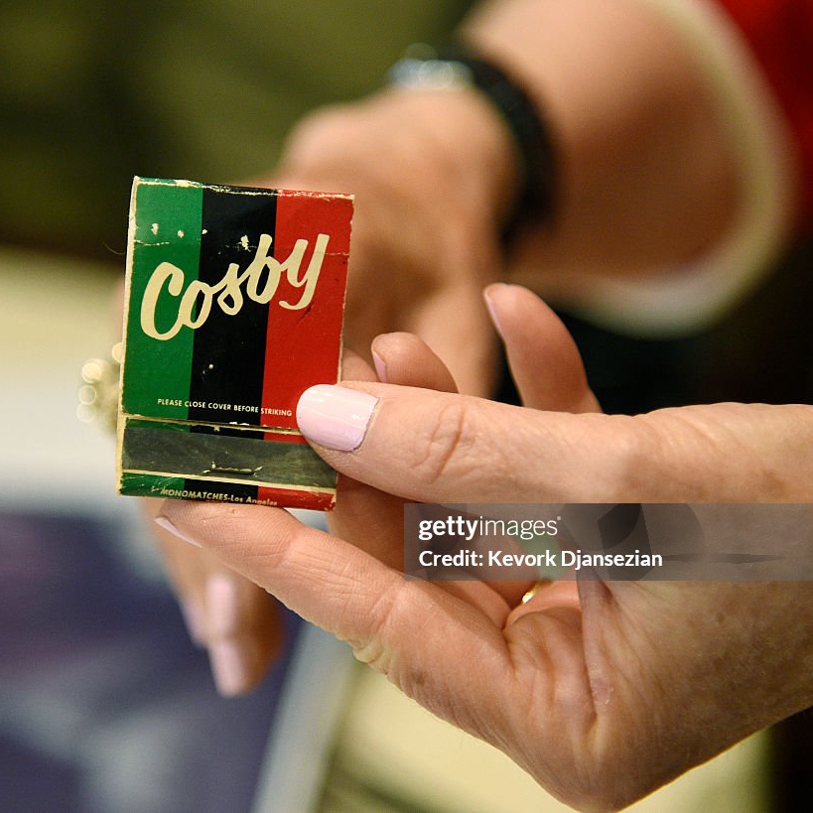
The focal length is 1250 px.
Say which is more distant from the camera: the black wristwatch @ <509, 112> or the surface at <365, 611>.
The black wristwatch @ <509, 112>.

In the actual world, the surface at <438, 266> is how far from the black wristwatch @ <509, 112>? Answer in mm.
61 mm.

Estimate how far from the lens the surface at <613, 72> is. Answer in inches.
13 in.

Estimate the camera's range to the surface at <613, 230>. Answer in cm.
35 cm.

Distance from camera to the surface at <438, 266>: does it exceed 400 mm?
No.

